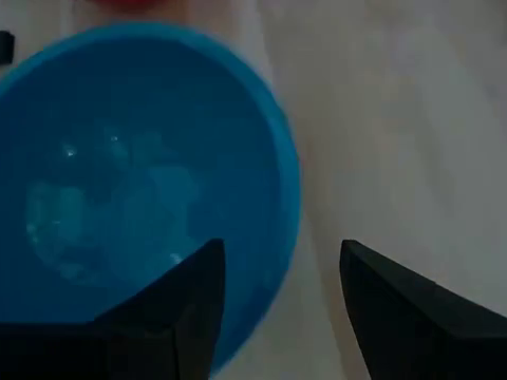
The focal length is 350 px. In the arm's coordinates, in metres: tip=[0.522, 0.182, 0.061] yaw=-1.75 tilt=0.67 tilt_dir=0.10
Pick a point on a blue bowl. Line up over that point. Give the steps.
Blue bowl: at (120, 159)
Going straight down, the gripper lands at: (297, 265)
Error right in the image ≈ -0.091 m
Error up in the image ≈ 0.055 m
Image right, in the arm's axes = (cos(yaw), sin(yaw)) = (cos(-1.75), sin(-1.75)) = (-0.178, -0.984)
Image up, in the arm's axes = (-sin(yaw), cos(yaw)) = (0.984, -0.178)
Move = error right × image right + error up × image up = -0.091 × (-0.178, -0.984) + 0.055 × (0.984, -0.178) = (0.070, 0.080) m
Goal = tip + move = (0.522, 0.182) + (0.070, 0.080) = (0.592, 0.262) m
Distance to move = √(0.070² + 0.080²) = 0.106 m
Lined up to begin with (within 0.02 m)? 0.106 ≥ 0.02, so no
